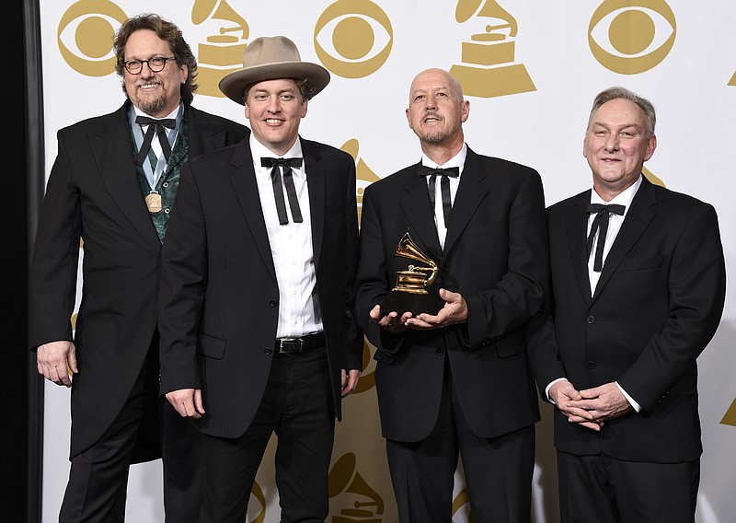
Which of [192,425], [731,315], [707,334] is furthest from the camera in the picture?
[731,315]

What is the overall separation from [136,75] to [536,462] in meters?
2.44

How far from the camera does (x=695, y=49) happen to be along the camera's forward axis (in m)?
3.57

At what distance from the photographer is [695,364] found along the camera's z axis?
2.59m

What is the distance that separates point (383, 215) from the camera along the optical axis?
275 cm

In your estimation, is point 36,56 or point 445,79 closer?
point 445,79

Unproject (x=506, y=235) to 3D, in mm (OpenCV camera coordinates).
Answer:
(461, -87, 2654)

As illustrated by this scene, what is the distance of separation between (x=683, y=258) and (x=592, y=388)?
49 centimetres

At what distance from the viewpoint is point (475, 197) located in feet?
8.67

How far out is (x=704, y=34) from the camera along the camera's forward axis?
11.7 ft

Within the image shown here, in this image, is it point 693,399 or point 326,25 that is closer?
point 693,399

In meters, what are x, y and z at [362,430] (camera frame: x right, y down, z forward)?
(-0.02, 0.82, 3.85)

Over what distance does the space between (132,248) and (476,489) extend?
4.66 feet

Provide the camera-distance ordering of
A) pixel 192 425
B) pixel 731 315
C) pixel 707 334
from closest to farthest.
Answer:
1. pixel 707 334
2. pixel 192 425
3. pixel 731 315

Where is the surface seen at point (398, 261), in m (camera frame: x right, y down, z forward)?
(0.10, 0.00, 2.67)

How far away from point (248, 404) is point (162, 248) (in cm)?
61

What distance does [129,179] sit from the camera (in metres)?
2.75

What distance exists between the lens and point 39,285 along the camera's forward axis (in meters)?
2.80

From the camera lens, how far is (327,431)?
8.73ft

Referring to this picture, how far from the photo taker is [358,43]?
3809 millimetres

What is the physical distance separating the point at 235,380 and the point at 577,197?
1314 millimetres

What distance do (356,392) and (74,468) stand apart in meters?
1.42
